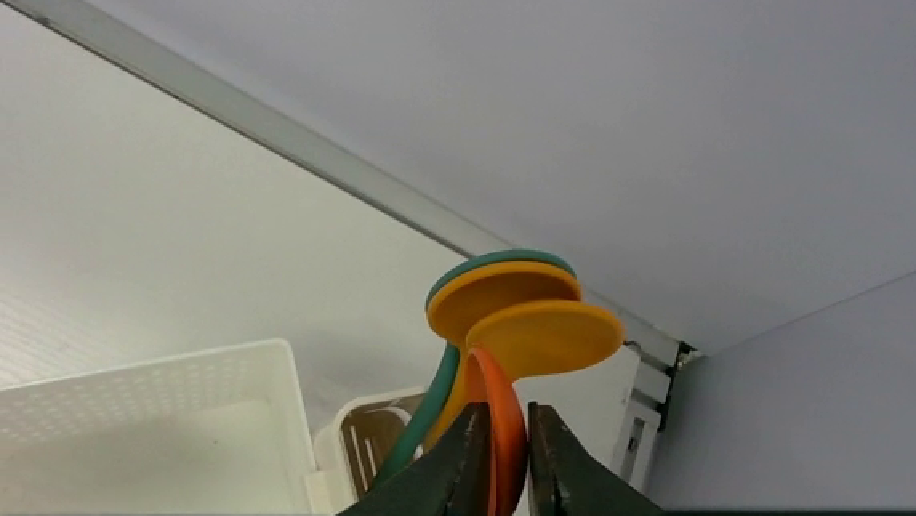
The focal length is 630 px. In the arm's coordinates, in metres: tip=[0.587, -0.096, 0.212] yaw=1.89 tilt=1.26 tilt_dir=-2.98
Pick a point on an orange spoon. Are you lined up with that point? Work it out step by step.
Orange spoon: at (505, 428)
Going straight down, the gripper lands at: (339, 499)
Offset right in the picture ~ -0.008 m (measured parallel to the ground, though from here the point appears right of the landing spot)
Offset up in the picture ~ -0.007 m (measured parallel to the ground, though from here the point appears above the landing spot)
Picture right, in the arm's axes = (cos(yaw), sin(yaw)) = (cos(1.89), sin(1.89)) = (-0.314, 0.949)
Picture up, in the arm's axes = (-sin(yaw), cos(yaw)) = (-0.949, -0.314)
Move = offset right * picture right + offset up * picture up = -0.008 * (-0.314, 0.949) + (-0.007) * (-0.949, -0.314) = (0.009, -0.005) m
New position = tip + move = (0.587, -0.096) + (0.009, -0.005) = (0.596, -0.101) m
Distance to move = sqrt(0.009**2 + (-0.005)**2) = 0.010 m
Lined up (within 0.02 m)? 0.010 < 0.02, so yes
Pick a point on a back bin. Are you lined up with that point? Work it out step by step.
Back bin: at (372, 428)
Going straight down, the gripper lands at: (339, 499)
Offset right in the picture ~ -0.017 m (measured parallel to the ground, though from here the point appears right of the landing spot)
Offset up in the picture ~ 0.008 m
Picture right, in the arm's axes = (cos(yaw), sin(yaw)) = (cos(1.89), sin(1.89)) = (-0.314, 0.949)
Picture up, in the arm's axes = (-sin(yaw), cos(yaw)) = (-0.949, -0.314)
Move = offset right * picture right + offset up * picture up = -0.017 * (-0.314, 0.949) + 0.008 * (-0.949, -0.314) = (-0.002, -0.019) m
New position = tip + move = (0.587, -0.096) + (-0.002, -0.019) = (0.585, -0.115) m
Distance to move = sqrt((-0.002)**2 + (-0.019)**2) = 0.019 m
Lined up (within 0.02 m)? 0.019 < 0.02, so yes
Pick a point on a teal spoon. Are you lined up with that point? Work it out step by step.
Teal spoon: at (425, 411)
Going straight down, the gripper lands at: (339, 499)
Offset right in the picture ~ -0.006 m (measured parallel to the ground, though from here the point appears right of the landing spot)
Offset up in the picture ~ 0.010 m
Picture right, in the arm's axes = (cos(yaw), sin(yaw)) = (cos(1.89), sin(1.89)) = (-0.314, 0.949)
Picture up, in the arm's axes = (-sin(yaw), cos(yaw)) = (-0.949, -0.314)
Move = offset right * picture right + offset up * picture up = -0.006 * (-0.314, 0.949) + 0.010 * (-0.949, -0.314) = (-0.008, -0.009) m
New position = tip + move = (0.587, -0.096) + (-0.008, -0.009) = (0.579, -0.105) m
Distance to move = sqrt((-0.008)**2 + (-0.009)**2) = 0.012 m
Lined up (within 0.02 m)? 0.012 < 0.02, so yes
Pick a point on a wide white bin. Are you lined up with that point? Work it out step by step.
Wide white bin: at (159, 412)
Going straight down, the gripper lands at: (339, 499)
Offset right in the picture ~ -0.088 m
Offset up in the picture ~ 0.031 m
Picture right, in the arm's axes = (cos(yaw), sin(yaw)) = (cos(1.89), sin(1.89)) = (-0.314, 0.949)
Picture up, in the arm's axes = (-sin(yaw), cos(yaw)) = (-0.949, -0.314)
Move = offset right * picture right + offset up * picture up = -0.088 * (-0.314, 0.949) + 0.031 * (-0.949, -0.314) = (-0.002, -0.093) m
New position = tip + move = (0.587, -0.096) + (-0.002, -0.093) = (0.585, -0.189) m
Distance to move = sqrt((-0.002)**2 + (-0.093)**2) = 0.093 m
Lined up (within 0.02 m)? 0.093 >= 0.02, so no
